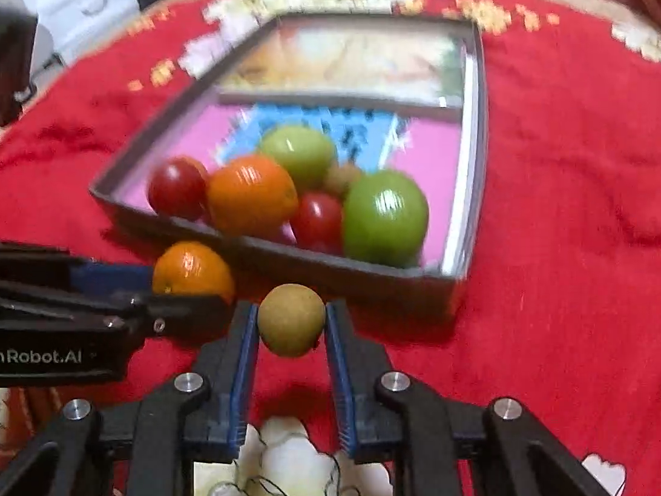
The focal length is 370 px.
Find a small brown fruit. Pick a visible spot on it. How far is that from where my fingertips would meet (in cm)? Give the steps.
Where the fingertips would meet: at (296, 317), depth ≈ 12.9 cm
Small brown fruit: at (290, 320), depth ≈ 10.9 cm
Forward = object depth - fingertip depth = 10.9 - 12.9 = -2.0 cm
Right of the fingertips ≈ -0.2 cm
Down from the fingertips ≈ -0.5 cm
Straight-line distance = √(forward² + right² + down²) = √((-2.0)² + (-0.2)² + (-0.5)²) = 2.1 cm
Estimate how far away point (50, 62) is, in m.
1.068
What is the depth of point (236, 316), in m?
0.106
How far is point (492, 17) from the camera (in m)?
0.332
